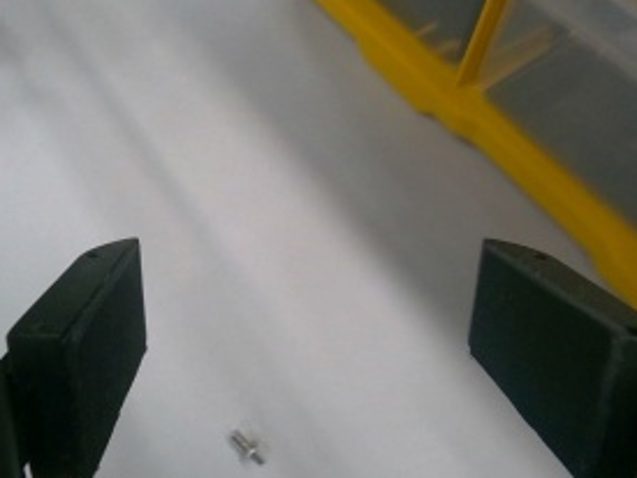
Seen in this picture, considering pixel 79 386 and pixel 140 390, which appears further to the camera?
pixel 140 390

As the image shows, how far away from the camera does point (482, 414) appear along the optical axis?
0.214 metres

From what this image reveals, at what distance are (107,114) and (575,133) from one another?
0.236 metres

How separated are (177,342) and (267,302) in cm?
4.5

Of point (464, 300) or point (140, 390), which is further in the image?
point (464, 300)

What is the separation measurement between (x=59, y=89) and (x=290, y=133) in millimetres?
143

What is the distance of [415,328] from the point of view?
0.229 meters

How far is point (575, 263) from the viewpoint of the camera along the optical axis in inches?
9.65

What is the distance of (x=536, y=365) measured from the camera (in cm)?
8.8

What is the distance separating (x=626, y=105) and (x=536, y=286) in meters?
0.145

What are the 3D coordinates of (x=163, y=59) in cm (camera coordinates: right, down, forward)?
(-9.4, -10.9, 29.8)

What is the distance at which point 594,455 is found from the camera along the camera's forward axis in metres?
0.076

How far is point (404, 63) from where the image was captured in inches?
10.64

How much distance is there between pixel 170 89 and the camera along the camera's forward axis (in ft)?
0.946

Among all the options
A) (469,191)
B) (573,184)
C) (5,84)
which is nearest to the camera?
(573,184)

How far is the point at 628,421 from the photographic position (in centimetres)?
7.5

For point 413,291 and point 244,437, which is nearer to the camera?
point 244,437

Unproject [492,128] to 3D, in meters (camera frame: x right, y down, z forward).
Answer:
(0.082, -0.052, 0.251)

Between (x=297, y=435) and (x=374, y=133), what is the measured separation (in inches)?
6.26

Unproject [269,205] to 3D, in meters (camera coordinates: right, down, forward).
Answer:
(-0.025, -0.017, 0.255)

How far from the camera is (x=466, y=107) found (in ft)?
0.840

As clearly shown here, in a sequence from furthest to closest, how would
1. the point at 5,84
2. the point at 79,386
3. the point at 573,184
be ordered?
the point at 5,84 → the point at 573,184 → the point at 79,386

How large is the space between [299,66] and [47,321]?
259 mm
